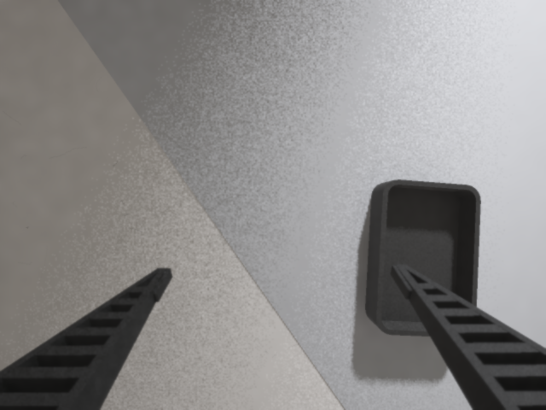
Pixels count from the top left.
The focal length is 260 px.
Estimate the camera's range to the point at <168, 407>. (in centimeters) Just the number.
16.8
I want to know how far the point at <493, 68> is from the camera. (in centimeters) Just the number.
18.8
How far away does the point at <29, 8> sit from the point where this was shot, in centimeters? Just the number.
17.0
